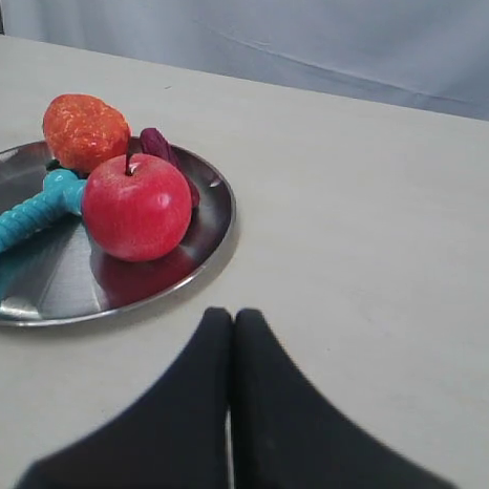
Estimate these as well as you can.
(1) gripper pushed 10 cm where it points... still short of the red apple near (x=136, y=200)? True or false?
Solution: True
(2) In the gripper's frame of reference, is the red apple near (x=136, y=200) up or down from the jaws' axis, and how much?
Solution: Down by 4.4 cm
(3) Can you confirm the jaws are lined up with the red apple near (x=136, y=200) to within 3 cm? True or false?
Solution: False
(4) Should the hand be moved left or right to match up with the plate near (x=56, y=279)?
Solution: Left
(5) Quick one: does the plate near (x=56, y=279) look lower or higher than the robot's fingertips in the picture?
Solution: Higher
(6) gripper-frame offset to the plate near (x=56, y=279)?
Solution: Left by 12.2 cm / down by 10.7 cm / forward by 24.8 cm
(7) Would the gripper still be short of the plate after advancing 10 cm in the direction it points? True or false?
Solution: True
